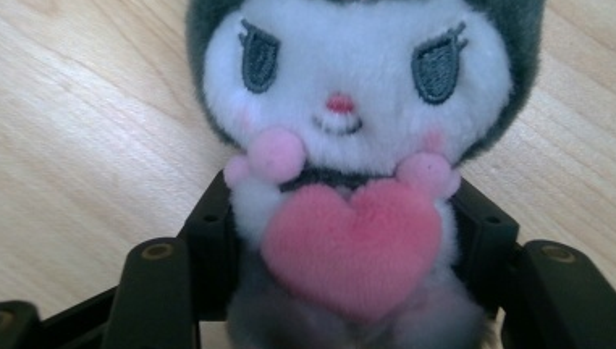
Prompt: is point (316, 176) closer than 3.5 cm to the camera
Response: Nope.

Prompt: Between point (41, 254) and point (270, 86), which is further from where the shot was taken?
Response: Point (41, 254).

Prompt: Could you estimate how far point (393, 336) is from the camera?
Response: 6.9 cm.

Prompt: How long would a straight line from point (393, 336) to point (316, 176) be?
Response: 3.5 cm.

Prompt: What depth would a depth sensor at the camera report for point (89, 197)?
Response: 10.7 cm.

